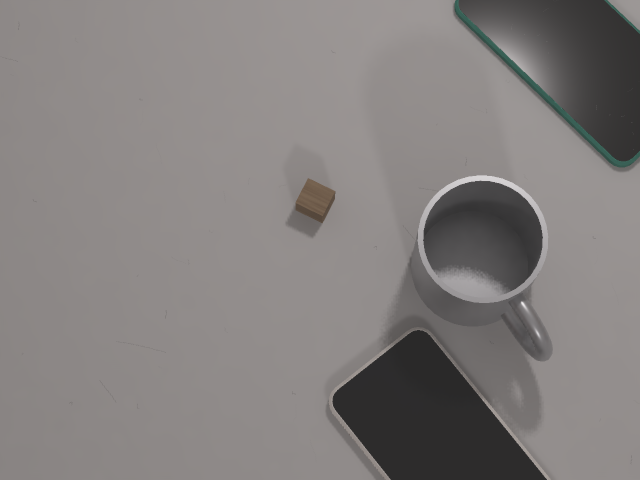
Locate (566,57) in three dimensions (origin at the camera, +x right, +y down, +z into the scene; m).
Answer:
(0.147, -0.109, 1.115)

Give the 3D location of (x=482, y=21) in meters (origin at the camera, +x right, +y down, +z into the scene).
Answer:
(0.097, -0.131, 1.120)

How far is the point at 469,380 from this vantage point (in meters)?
1.076

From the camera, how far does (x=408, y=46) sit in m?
1.126

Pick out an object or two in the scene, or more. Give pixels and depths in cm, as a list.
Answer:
- mug (483, 258): 109.4 cm

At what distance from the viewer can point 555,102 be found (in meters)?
1.110

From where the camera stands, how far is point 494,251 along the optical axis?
43.12 inches

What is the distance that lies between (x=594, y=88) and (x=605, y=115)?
1.8cm

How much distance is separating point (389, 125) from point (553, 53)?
0.107 metres

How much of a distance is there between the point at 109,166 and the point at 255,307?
12.2 cm

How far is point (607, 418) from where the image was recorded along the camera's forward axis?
1.079 metres

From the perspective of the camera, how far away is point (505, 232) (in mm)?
1098

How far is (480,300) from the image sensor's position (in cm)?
101.4

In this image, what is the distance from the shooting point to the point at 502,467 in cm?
106.5

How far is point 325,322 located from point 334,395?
0.045 meters
